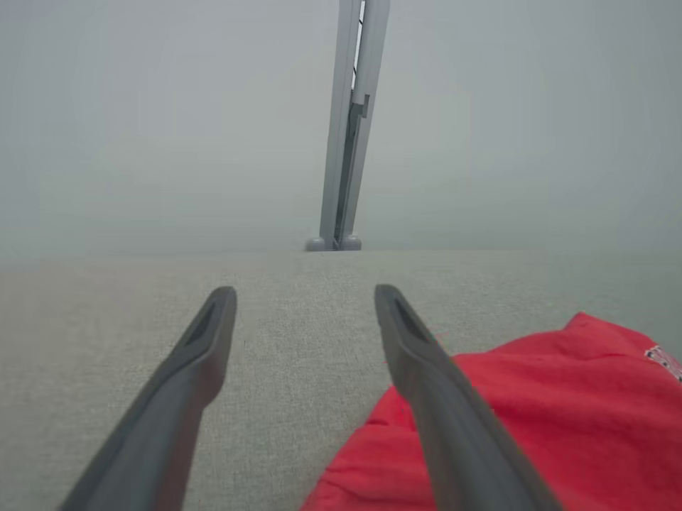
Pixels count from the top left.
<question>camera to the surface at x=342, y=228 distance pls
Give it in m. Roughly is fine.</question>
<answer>Roughly 0.72m from the viewpoint.</answer>
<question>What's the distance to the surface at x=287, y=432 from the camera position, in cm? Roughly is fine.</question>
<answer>I'd say 20cm.</answer>
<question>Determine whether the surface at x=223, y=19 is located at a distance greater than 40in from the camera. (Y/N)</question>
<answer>N</answer>
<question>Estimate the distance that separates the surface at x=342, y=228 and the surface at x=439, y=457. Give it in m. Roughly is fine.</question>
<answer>approx 0.67m</answer>
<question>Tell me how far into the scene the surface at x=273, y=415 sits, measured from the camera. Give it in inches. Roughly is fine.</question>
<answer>8in.</answer>
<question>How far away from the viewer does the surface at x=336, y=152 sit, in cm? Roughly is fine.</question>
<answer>Estimated at 63cm.</answer>
